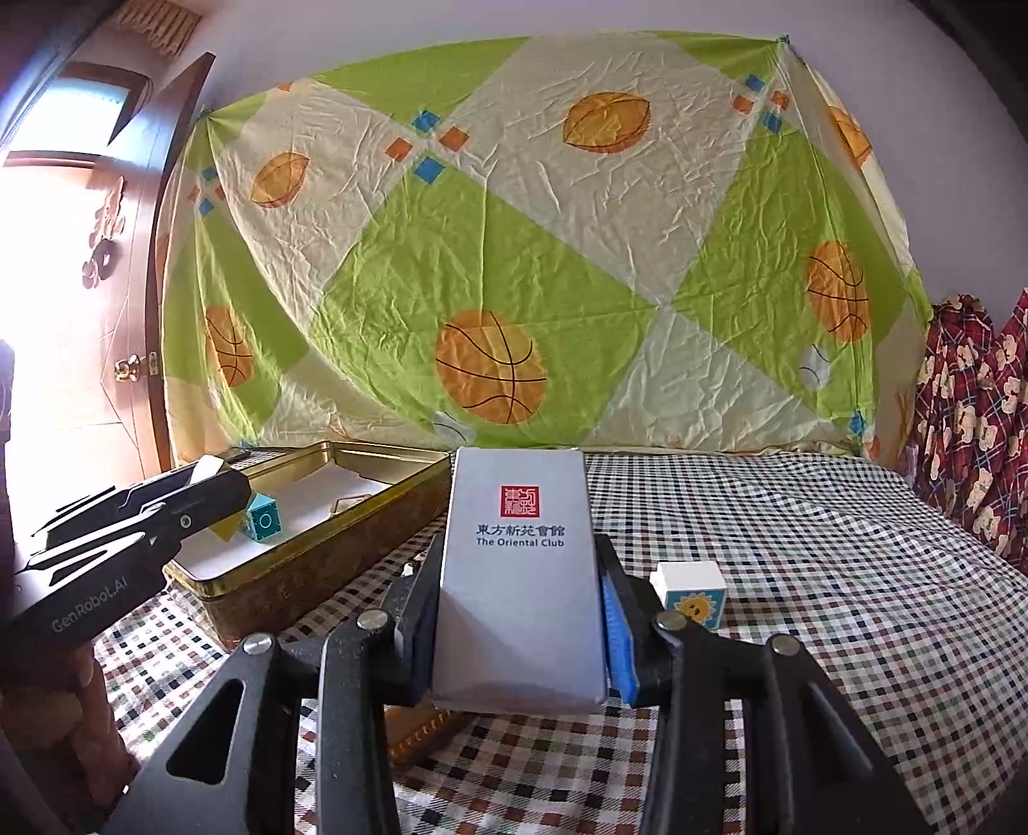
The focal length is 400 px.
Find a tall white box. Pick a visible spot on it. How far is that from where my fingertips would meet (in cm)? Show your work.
Where the fingertips would meet: pixel (521, 550), depth: about 12.9 cm
Tall white box: pixel (519, 624), depth: about 8.7 cm
Forward = object depth - fingertip depth = 8.7 - 12.9 = -4.2 cm
Right of the fingertips: about -0.1 cm
Down from the fingertips: about 0.7 cm
Total distance = sqrt(forward^2 + right^2 + down^2) = sqrt((-4.2)^2 + (-0.1)^2 + 0.7^2) = 4.3 cm
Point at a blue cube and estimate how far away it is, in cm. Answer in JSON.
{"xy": [262, 523], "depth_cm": 29.7}
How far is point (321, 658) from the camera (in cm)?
6.4
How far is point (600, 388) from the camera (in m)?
0.521
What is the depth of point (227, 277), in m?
0.550
